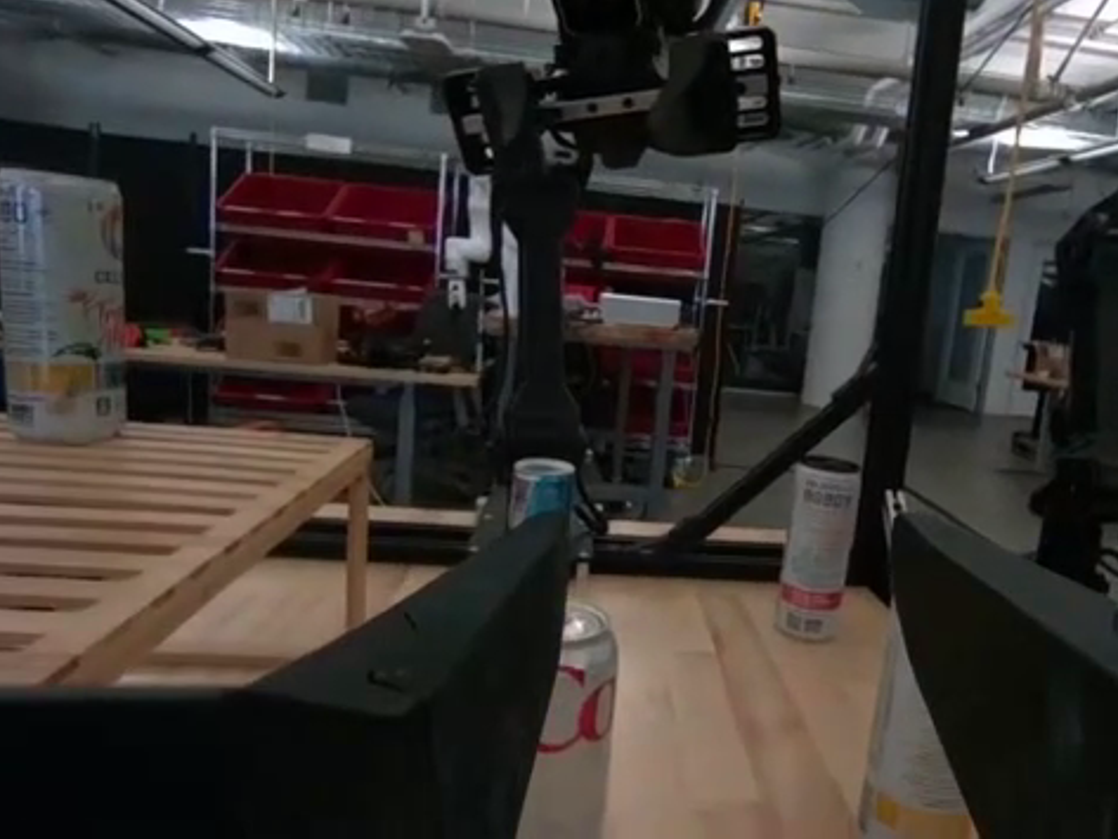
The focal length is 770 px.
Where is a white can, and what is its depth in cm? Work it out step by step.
Position in the image: (57, 209)
Opposite edges: (58, 177), (64, 441)
Span in pixels = √((64 − 58)² + (441 − 177)²) = 264 px
Physical span ≈ 14.9 cm
Distance = focal length × physical span ÷ span in pixels = 770 × 14.9 ÷ 264 = 43.5 cm
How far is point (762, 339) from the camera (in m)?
5.209
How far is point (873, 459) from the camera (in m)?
0.801
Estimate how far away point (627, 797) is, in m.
0.442
